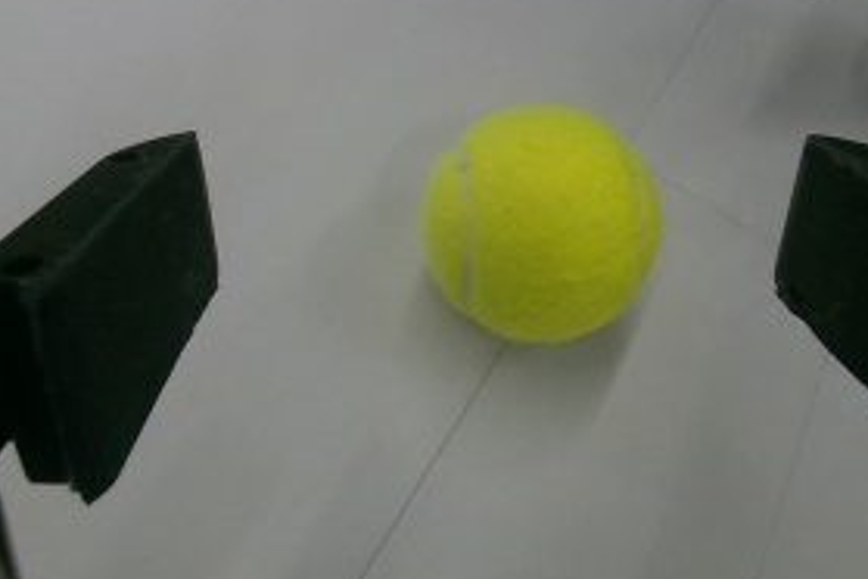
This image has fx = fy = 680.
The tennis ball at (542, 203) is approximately 61 mm in width.
